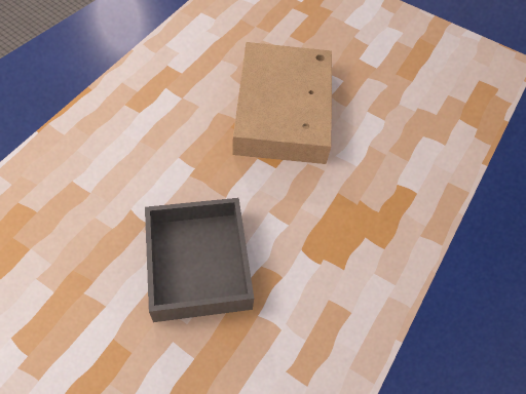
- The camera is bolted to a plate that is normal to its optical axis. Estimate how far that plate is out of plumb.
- 59 degrees.
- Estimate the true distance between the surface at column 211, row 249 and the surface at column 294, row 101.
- 16.5 cm.
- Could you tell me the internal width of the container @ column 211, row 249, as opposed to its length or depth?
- 6.9 cm.
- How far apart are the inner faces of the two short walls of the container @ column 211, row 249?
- 8.0 cm.
